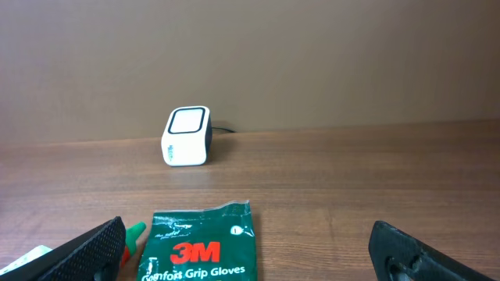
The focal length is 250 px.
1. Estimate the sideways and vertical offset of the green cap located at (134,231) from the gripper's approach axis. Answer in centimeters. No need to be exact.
Left by 15 centimeters, down by 17 centimeters
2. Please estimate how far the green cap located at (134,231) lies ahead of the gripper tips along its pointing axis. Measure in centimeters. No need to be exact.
18 centimeters
